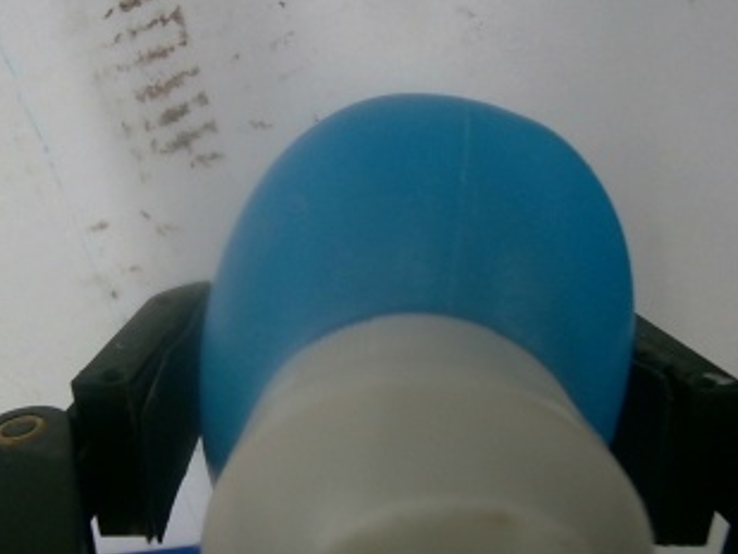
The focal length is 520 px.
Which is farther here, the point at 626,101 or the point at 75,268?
the point at 75,268

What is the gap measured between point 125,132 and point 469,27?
14.4cm

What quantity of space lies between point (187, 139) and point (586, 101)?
0.159 metres

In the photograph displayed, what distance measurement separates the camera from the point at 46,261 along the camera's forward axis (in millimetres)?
227

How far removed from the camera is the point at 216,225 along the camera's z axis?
0.726 feet

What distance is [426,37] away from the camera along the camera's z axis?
199 millimetres

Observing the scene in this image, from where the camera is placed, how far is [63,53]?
0.202 metres

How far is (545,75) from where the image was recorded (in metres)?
0.202

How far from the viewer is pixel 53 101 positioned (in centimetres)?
20.7

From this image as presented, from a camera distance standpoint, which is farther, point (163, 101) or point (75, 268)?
point (75, 268)

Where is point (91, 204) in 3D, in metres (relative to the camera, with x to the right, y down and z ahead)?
(-0.122, -0.032, 0.219)

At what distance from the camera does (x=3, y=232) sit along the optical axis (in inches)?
8.80

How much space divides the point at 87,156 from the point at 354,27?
0.124 metres

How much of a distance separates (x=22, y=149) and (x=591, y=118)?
0.236 metres

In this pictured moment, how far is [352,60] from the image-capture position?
0.661ft

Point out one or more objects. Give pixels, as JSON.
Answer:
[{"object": "bottle", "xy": [414, 256]}]

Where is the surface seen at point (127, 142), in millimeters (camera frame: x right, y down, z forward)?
(-102, -57, 211)
